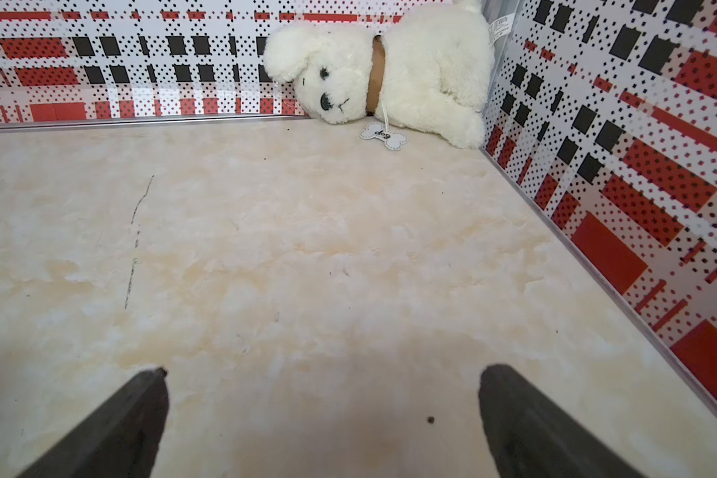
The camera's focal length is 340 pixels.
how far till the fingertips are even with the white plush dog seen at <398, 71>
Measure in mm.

348

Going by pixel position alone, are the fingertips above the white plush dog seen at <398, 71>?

no

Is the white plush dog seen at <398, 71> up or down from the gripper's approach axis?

up

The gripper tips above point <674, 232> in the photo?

no

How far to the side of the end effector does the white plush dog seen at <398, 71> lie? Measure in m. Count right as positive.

0.089

